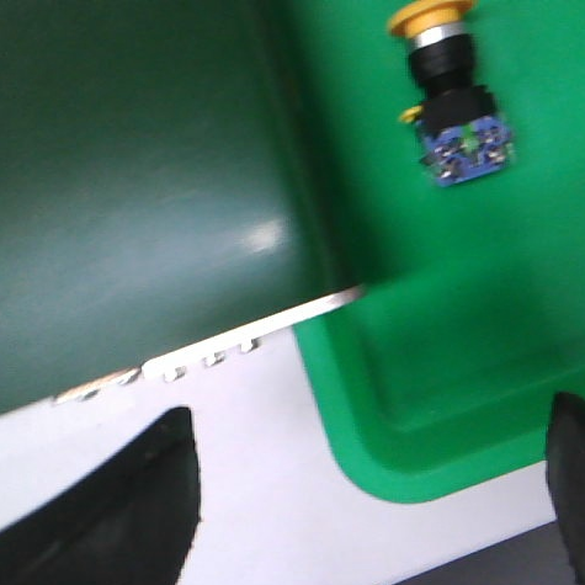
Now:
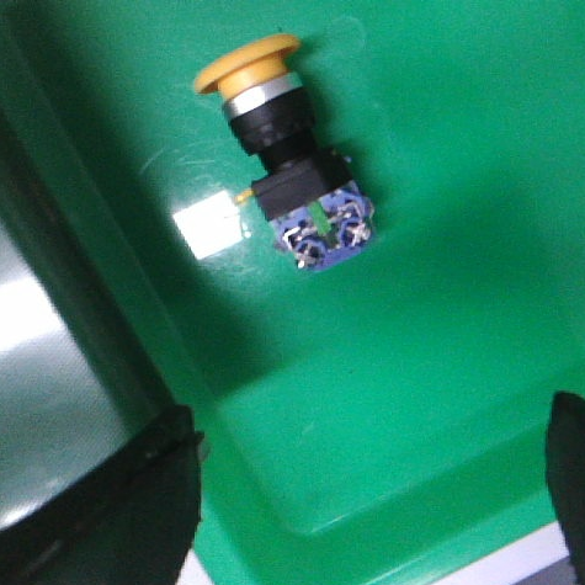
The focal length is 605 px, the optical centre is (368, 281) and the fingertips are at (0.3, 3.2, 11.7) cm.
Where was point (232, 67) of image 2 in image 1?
[421, 9]
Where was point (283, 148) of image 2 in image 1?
[447, 81]
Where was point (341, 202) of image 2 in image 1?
[488, 128]
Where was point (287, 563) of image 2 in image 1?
[384, 440]
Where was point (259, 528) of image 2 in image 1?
[365, 406]
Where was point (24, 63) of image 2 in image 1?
out of view
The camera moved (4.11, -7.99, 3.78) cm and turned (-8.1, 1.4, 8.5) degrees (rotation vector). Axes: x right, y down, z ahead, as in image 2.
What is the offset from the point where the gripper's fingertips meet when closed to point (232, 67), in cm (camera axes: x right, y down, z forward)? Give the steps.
In image 1: (421, 9)
Lens distortion: small
Without the rotation = (421, 9) rotated by (8.1, -1.4, -8.5) degrees = (359, -105)
Shift in y = -105 - 67 = -172 px
Pixels from centre = -105 - 281 = -386 px
Depth = (focal length * move down - pixels from centre * move ahead) / shift = (605 * (-7.99) - (-386) * 3.78) / (-172) = (-4833.95 - (-1459.08)) / (-172) = -3374.87 / (-172) = 19.6 cm
Right of the camera = (x - centre x) * depth / focal length = (232 - 368) * 19.6 / 605 = -4.4 cm
Down from the camera = (y - centre y) * depth / focal length = (67 - 281) * 19.6 / 605 = -6.9 cm
Offset = (right, down, depth) - fingertips = (-4.4, -6.9, 19.6) - (0.3, 3.2, 11.7) = (-4.7, -10.1, 7.9) cm
Would closing now pinch that exact spot? no
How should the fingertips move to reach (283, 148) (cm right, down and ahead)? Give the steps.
In image 1: (447, 81)
Lens distortion: small
Without the rotation = (447, 81) rotated by (8.1, -1.4, -8.5) degrees = (398, -28)
Shift in y = -28 - 148 = -176 px
Pixels from centre = -28 - 281 = -309 px
Depth = (focal length * move down - pixels from centre * move ahead) / shift = (605 * (-7.99) - (-309) * 3.78) / (-176) = (-4833.95 - (-1168.02)) / (-176) = -3665.93 / (-176) = 20.8 cm
Right of the camera = (x - centre x) * depth / focal length = (283 - 368) * 20.8 / 605 = -2.9 cm
Down from the camera = (y - centre y) * depth / focal length = (148 - 281) * 20.8 / 605 = -4.6 cm
Offset = (right, down, depth) - fingertips = (-2.9, -4.6, 20.8) - (0.3, 3.2, 11.7) = (-3.2, -7.8, 9.1) cm
Would closing now pinch that exact spot? no
